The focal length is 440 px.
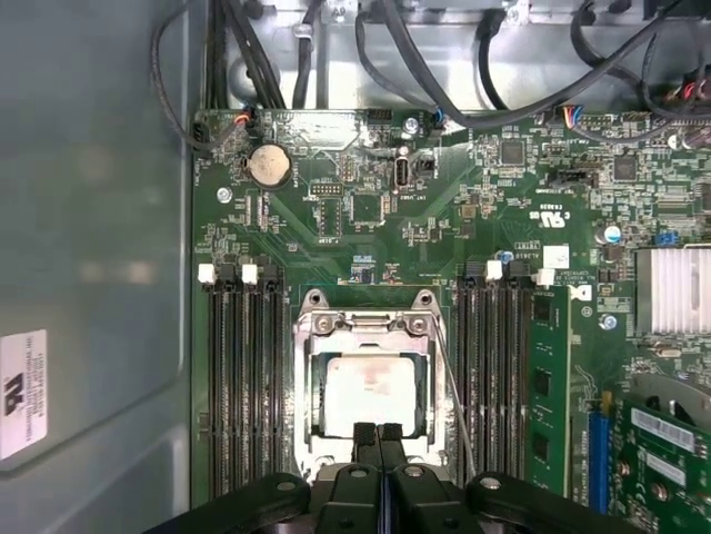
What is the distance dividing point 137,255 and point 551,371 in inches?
7.23

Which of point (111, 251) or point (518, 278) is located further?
point (518, 278)

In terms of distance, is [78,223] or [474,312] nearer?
[78,223]

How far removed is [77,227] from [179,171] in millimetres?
89

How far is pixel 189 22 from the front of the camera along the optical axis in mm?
218

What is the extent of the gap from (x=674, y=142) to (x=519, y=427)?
6.50 inches

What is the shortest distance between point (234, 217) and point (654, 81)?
0.771 ft

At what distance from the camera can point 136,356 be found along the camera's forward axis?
17.2cm

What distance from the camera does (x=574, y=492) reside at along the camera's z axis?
8.69 inches

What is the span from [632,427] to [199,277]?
0.676 feet

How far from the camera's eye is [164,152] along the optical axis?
0.643ft

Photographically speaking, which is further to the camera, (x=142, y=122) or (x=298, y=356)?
(x=298, y=356)

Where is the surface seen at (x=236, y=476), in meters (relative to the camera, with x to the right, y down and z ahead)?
(-0.058, 0.102, 0.220)

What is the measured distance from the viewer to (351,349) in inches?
8.49

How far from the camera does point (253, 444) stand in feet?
0.722

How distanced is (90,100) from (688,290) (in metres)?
0.265

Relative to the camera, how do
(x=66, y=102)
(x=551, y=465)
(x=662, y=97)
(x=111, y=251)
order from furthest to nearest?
(x=662, y=97)
(x=551, y=465)
(x=111, y=251)
(x=66, y=102)

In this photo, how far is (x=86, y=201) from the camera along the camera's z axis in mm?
137

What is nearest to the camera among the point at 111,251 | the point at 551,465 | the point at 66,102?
the point at 66,102

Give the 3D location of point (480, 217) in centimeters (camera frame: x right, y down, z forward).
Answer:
(6.5, -2.7, 22.3)

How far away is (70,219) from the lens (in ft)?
0.423

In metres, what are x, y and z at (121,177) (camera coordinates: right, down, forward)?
(-0.084, -0.034, 0.159)

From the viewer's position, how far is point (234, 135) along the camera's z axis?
224mm
